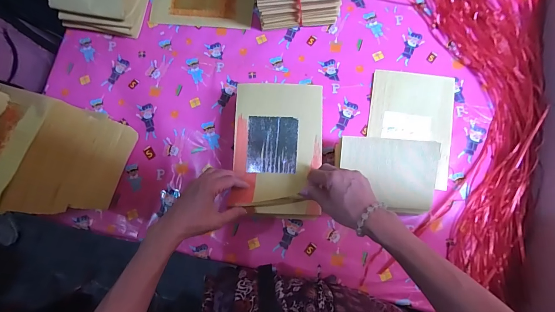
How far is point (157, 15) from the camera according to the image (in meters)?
0.66

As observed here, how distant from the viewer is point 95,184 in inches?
20.63

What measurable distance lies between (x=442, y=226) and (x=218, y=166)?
0.45 metres

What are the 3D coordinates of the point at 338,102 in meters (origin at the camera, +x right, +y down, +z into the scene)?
(0.125, -0.111, 0.609)

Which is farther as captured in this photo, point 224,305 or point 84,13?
point 84,13

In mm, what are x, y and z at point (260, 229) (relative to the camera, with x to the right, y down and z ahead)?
(-33, 143, 577)

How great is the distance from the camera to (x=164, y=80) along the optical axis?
637mm

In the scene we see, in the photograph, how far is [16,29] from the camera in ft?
2.09

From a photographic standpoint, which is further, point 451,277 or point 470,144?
point 470,144

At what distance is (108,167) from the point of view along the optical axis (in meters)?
0.54

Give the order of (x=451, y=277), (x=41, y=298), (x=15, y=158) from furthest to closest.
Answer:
(x=41, y=298)
(x=15, y=158)
(x=451, y=277)

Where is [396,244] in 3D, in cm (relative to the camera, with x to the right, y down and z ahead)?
(14.4, 10.8, 36.2)

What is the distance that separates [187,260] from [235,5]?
1.11m

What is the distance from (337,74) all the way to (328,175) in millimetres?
282

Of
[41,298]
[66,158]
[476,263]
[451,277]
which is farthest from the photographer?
[41,298]

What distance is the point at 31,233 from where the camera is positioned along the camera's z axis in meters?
1.32

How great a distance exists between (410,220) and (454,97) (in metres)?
0.27

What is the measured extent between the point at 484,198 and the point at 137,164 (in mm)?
672

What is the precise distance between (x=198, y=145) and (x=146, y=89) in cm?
17.1

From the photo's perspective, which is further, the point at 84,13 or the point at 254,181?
the point at 84,13

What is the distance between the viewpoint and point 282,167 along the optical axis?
523mm

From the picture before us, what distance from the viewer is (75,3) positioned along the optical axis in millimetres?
604

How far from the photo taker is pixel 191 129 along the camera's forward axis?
0.61m
